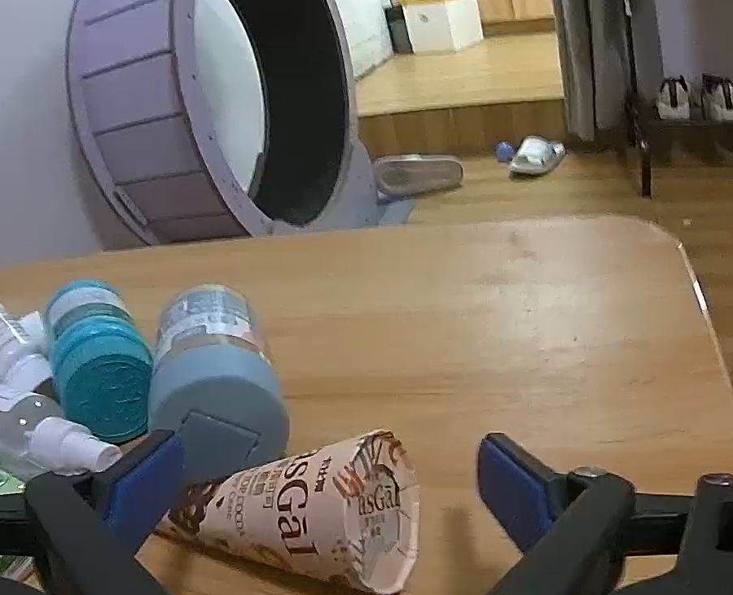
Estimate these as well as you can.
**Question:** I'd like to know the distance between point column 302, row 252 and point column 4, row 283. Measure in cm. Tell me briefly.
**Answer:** Roughly 28.5 cm in a straight line.

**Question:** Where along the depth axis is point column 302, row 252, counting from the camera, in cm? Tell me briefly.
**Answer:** The camera is 37.0 cm from point column 302, row 252.

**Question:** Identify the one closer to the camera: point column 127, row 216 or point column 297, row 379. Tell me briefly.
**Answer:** Going with point column 297, row 379.

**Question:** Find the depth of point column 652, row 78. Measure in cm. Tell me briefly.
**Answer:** Approximately 157.4 cm.

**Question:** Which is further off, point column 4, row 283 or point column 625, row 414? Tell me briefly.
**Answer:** It's point column 4, row 283.

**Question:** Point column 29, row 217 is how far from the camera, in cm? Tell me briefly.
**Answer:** The depth is 109.0 cm.

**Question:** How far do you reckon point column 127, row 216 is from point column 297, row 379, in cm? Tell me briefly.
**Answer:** Estimated: 104.5 cm.

